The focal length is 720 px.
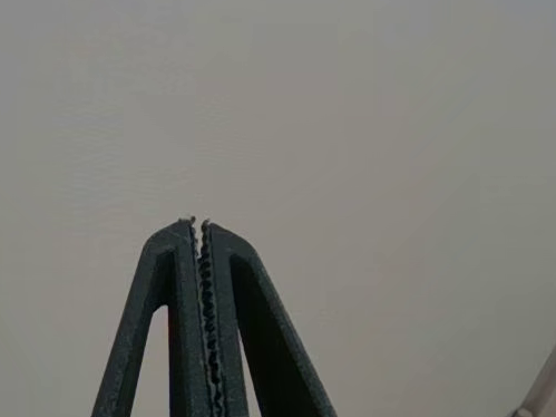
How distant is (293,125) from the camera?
50.1 cm

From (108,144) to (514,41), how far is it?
0.265 metres

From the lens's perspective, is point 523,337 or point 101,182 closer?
point 101,182

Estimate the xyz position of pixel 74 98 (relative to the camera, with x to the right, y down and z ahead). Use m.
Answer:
(-0.132, -0.072, 0.460)

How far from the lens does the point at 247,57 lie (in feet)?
1.546

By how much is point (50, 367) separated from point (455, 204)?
13.35 inches

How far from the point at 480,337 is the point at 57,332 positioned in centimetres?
34.9

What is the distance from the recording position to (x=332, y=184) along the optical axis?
20.88 inches

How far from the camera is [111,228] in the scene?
0.514 m

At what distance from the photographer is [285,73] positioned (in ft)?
1.581

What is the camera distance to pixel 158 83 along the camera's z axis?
1.533 feet

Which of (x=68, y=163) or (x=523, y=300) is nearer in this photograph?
(x=68, y=163)

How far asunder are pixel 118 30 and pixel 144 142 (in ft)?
0.250

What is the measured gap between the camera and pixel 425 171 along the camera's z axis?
21.23 inches

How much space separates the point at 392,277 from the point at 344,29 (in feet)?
0.662

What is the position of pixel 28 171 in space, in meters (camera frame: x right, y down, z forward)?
(-0.171, -0.027, 0.478)

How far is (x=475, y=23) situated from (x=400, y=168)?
0.102 m

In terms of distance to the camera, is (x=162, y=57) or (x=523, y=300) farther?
(x=523, y=300)

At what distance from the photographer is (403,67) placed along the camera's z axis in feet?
1.629

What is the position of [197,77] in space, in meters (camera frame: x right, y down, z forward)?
(-0.053, -0.083, 0.471)

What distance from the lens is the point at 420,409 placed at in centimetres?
66.9
